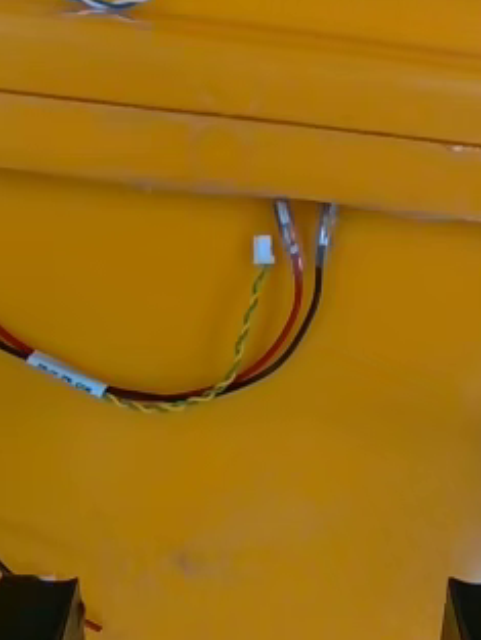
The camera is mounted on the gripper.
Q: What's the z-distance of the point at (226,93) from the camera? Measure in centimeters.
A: 15.8 centimeters
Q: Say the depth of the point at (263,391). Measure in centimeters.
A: 25.0 centimeters
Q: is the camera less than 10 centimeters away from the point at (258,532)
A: No
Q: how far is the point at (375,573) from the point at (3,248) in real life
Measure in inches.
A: 6.2 inches
